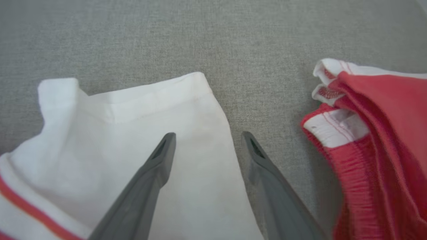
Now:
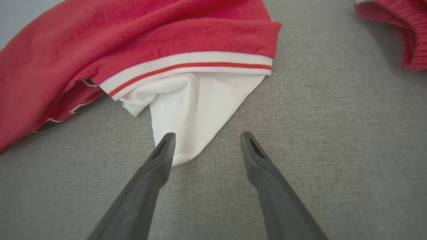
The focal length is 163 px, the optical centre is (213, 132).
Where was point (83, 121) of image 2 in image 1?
out of view
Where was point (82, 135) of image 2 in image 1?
out of view
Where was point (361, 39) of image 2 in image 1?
[322, 179]
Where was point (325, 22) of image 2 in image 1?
[280, 132]
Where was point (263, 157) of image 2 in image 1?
on the gripper
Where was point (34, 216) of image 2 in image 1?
out of view
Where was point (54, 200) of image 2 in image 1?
out of view
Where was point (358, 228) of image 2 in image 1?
out of view
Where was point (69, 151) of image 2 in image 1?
out of view
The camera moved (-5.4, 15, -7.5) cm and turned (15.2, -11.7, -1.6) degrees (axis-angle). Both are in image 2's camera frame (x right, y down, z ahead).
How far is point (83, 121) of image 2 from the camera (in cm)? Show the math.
Match in image 1: out of view, so can't triangulate
Depth by eye ~ 17.4 cm
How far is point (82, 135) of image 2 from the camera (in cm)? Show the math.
Match in image 1: out of view, so can't triangulate
Depth by eye ~ 16.7 cm
